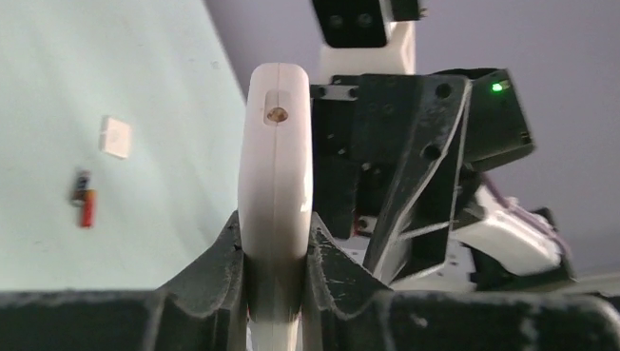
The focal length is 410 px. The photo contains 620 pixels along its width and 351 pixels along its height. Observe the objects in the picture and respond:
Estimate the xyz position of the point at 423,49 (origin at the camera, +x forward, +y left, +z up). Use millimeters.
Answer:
(742, -202, 225)

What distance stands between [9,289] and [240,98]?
21.26 inches

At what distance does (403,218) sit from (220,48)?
69.0 centimetres

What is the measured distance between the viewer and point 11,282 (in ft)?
1.135

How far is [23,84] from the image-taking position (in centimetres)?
40.5

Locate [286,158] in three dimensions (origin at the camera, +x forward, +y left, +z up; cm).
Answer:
(8.6, 0.5, 0.4)

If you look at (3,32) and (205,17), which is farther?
(205,17)

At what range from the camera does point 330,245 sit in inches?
4.24

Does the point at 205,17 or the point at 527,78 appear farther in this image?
the point at 205,17

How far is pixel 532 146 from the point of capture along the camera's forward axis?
0.947 feet

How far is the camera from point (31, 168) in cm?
39.0

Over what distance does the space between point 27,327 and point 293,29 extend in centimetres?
82.5

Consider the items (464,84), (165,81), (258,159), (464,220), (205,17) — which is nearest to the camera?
(258,159)

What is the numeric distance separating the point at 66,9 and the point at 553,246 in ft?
2.090

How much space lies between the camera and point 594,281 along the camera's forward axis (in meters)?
0.773

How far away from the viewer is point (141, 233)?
0.494 metres

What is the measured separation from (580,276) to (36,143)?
0.895 m

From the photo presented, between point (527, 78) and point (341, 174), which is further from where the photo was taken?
point (527, 78)

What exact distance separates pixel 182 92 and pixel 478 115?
491 mm

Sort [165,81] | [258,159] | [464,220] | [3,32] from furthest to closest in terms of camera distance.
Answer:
[165,81]
[3,32]
[464,220]
[258,159]

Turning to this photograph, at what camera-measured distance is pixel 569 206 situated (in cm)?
75.5

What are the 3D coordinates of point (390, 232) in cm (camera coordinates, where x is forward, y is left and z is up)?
(18.1, -3.4, -2.5)

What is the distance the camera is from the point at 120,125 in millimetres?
506
